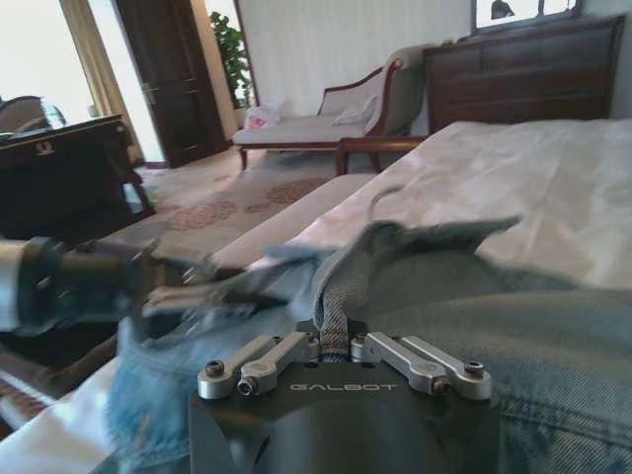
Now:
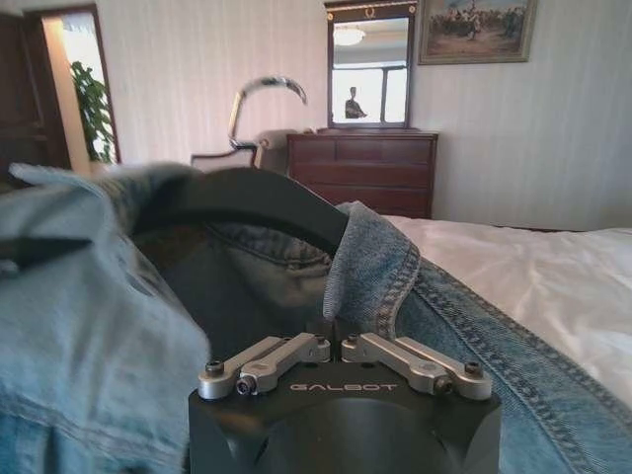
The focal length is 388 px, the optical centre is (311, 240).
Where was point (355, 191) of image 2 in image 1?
[507, 106]
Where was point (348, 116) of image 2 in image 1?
[495, 17]
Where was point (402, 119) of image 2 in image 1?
[569, 7]
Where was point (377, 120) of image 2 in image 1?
[534, 15]
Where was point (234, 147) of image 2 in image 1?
[367, 73]
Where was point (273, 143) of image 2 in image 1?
[408, 62]
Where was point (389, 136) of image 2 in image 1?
[552, 31]
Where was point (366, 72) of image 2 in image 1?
out of view
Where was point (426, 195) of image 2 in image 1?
[602, 98]
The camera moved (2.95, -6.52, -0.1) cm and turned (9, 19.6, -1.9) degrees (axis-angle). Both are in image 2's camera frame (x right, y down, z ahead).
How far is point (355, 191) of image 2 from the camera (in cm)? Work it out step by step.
Same point in image 1: (507, 106)
Lens distortion: small
With the camera's turn undone = (507, 106) rotated by (-9, -19.6, 1.9) degrees = (359, 185)
Shift in y = 185 - 191 = -6 px, too small to triangulate
Depth: about 308.8 cm
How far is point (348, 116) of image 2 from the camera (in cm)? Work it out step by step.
Same point in image 1: (495, 17)
Lens distortion: small
With the camera's turn undone = (495, 17) rotated by (-9, -19.6, 1.9) degrees = (348, 111)
Shift in y = 111 - 116 = -5 px, too small to triangulate
Depth: about 335.7 cm
